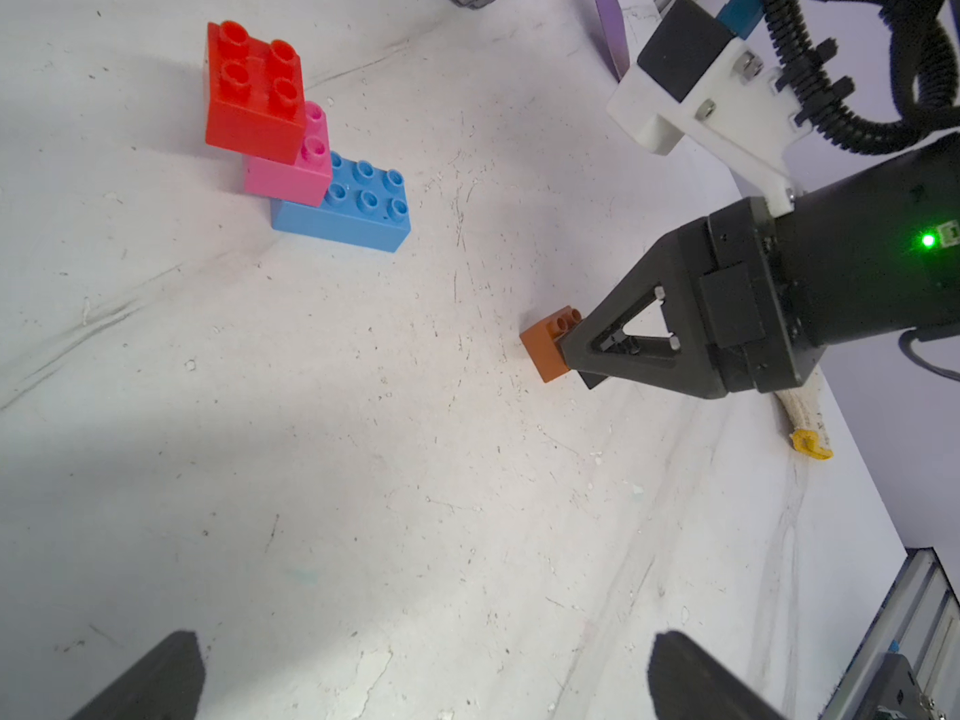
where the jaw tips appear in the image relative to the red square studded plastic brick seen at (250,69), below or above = below
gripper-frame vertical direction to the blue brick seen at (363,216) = up
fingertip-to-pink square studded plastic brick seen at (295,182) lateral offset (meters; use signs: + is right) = -0.05
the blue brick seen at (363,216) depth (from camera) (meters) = 0.22
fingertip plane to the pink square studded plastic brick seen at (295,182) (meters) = 0.14
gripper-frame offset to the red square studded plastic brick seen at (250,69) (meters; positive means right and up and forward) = [-0.06, +0.11, +0.13]
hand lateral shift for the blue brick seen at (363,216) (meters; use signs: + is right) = -0.03
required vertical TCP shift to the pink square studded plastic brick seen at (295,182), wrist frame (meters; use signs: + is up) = +0.08
